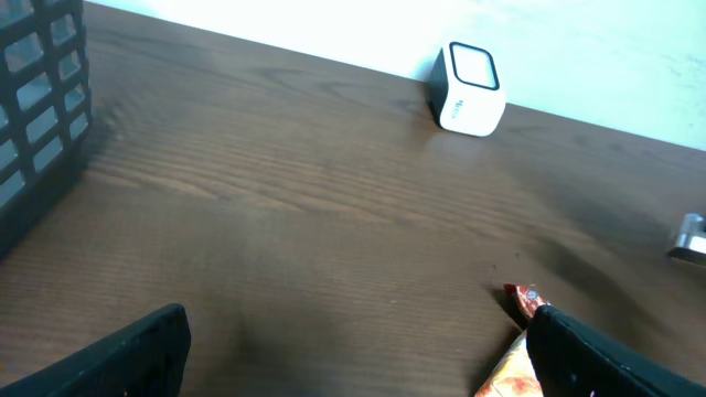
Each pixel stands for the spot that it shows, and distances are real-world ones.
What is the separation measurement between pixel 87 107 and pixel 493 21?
0.547 meters

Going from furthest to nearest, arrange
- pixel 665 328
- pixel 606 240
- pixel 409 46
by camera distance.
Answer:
1. pixel 409 46
2. pixel 606 240
3. pixel 665 328

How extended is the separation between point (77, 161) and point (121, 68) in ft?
0.568

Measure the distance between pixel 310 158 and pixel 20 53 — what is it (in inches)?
9.29

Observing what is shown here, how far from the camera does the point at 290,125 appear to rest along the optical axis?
41.6 centimetres

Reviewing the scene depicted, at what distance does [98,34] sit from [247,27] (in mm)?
196

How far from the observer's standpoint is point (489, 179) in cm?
44.6

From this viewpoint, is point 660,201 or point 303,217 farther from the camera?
point 660,201

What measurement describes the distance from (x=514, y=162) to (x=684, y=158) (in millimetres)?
460

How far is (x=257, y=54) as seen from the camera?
0.523 meters

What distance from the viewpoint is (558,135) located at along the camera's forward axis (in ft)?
1.979

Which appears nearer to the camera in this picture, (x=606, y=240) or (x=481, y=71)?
(x=606, y=240)

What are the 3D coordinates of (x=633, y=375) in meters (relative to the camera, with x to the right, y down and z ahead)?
(0.047, 0.030, 0.060)

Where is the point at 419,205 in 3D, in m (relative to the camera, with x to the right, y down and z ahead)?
(0.066, 0.006, 0.372)

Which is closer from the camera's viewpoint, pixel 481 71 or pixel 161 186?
pixel 161 186

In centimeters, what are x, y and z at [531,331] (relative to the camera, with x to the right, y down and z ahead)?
(4.7, 3.5, 9.5)

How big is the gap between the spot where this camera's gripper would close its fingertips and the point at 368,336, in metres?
0.169

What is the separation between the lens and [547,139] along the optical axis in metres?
0.581

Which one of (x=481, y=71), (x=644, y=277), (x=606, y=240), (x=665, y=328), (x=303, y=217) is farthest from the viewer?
(x=481, y=71)

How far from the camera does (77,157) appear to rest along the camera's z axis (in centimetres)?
28.7

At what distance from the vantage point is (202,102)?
0.402 meters

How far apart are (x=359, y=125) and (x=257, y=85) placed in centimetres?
14.1

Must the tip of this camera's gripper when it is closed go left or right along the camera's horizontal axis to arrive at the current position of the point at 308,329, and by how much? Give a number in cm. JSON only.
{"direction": "left", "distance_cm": 3.1}

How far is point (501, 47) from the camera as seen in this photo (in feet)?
1.907

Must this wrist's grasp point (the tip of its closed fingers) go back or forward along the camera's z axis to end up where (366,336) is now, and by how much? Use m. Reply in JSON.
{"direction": "forward", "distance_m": 0.156}

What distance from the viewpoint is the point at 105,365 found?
0.069 meters

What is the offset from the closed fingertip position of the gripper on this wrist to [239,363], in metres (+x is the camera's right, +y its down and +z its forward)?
(-0.070, 0.066, 0.122)
